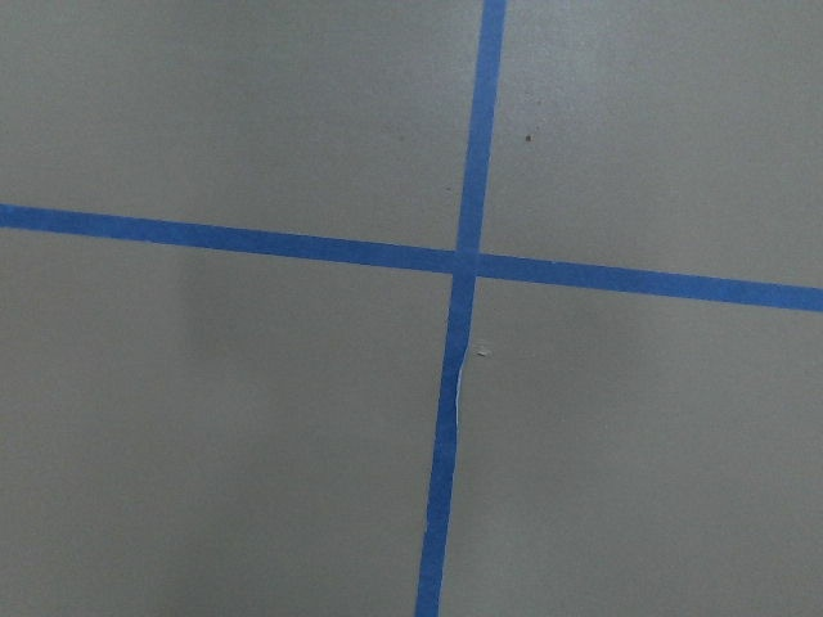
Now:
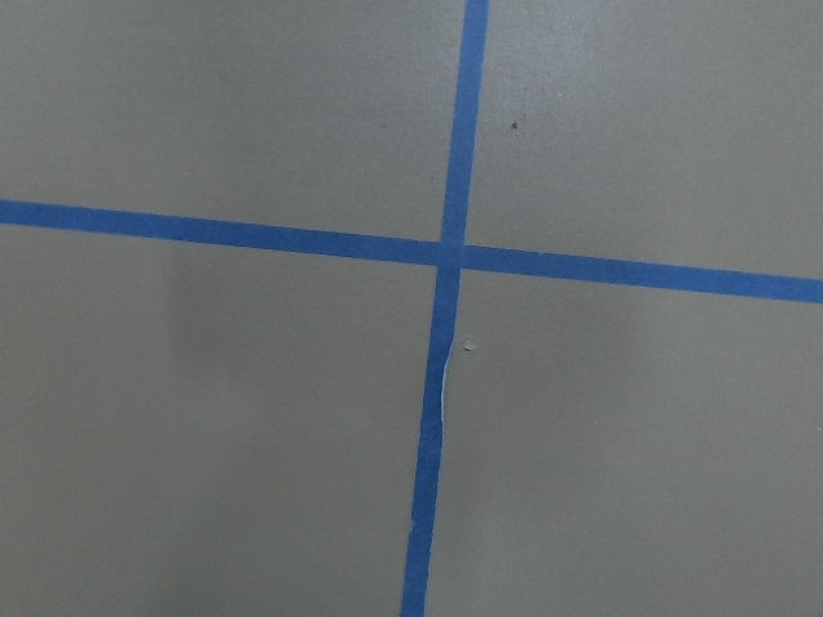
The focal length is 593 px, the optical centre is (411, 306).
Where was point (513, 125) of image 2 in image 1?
[527, 138]
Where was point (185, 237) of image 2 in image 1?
[210, 244]
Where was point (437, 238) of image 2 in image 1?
[453, 247]
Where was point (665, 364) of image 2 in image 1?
[674, 370]
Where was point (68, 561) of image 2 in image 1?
[94, 557]
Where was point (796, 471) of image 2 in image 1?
[802, 475]
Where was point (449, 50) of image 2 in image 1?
[465, 66]
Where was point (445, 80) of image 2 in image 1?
[461, 94]
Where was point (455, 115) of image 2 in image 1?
[471, 128]
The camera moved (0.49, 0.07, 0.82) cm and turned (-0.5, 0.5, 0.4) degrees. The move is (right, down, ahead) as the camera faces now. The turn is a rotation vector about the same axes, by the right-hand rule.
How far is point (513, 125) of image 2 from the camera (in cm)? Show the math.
Same point in image 1: (527, 138)
Lens distortion: small
Corrected for the turn = (527, 138) rotated by (0.5, -0.5, -0.4) degrees = (521, 132)
Parallax in x = 521 − 513 = 8 px, too small to triangulate
Depth by eye ≈ 25.2 cm
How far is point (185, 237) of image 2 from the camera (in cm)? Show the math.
Same point in image 1: (210, 244)
Lens distortion: small
Corrected for the turn = (210, 244) rotated by (0.5, -0.5, -0.4) degrees = (204, 240)
Parallax in x = 204 − 185 = 19 px
Pixels from centre = 204 − 411 = -207 px
Depth = (focal length × move right − pixels from centre × move ahead) ÷ parallax = (593 × 0.49 − (-207) × 0.82) ÷ 19 = (290.57 − (-169.74)) ÷ 19 = 460.31 ÷ 19 = 24.2 cm
